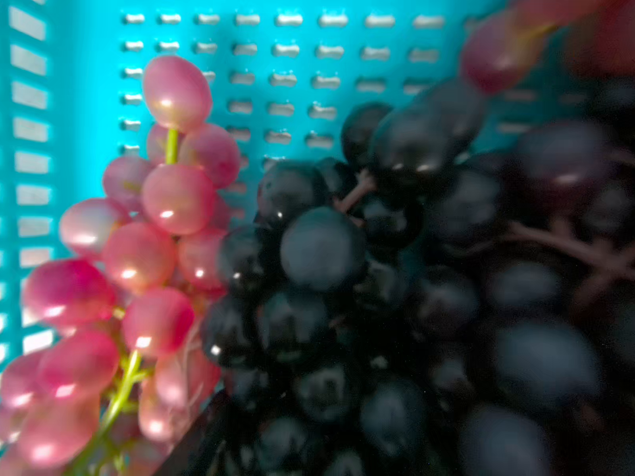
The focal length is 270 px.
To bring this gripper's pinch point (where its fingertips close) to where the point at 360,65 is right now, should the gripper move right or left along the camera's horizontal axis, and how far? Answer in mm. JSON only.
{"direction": "right", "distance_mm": 21}

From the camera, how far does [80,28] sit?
112mm

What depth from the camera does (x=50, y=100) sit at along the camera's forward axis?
0.377ft

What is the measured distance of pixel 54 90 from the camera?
11.5cm

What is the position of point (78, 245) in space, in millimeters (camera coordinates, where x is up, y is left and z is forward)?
(-3, 87, 92)

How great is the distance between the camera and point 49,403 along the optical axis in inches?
3.20

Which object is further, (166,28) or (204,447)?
(166,28)

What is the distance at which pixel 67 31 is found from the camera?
0.112m

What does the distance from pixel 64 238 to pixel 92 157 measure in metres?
0.048

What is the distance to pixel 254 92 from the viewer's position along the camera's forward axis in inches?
4.16

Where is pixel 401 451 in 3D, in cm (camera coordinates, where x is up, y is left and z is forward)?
(-4.6, -1.9, 6.2)

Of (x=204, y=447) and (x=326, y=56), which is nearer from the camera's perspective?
(x=204, y=447)

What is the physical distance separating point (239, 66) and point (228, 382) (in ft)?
0.350

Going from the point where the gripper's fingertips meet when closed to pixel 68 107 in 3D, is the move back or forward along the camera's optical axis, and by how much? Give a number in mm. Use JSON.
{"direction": "forward", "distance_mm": 24}

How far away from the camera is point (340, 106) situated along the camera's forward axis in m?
0.104

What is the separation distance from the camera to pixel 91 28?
0.111 metres

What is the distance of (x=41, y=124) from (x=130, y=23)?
6.0 centimetres

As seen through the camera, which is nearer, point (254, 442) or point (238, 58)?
point (254, 442)

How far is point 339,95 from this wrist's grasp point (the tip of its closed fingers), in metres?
0.104

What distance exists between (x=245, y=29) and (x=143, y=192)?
69 millimetres

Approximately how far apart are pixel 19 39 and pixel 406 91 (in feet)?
0.515

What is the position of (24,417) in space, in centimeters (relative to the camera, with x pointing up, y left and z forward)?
(-5.7, 10.0, 8.4)

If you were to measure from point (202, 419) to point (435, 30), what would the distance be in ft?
0.456

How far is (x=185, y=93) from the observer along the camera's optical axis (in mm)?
83

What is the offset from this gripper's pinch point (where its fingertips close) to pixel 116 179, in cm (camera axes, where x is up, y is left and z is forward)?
(7.4, 7.3, 0.6)
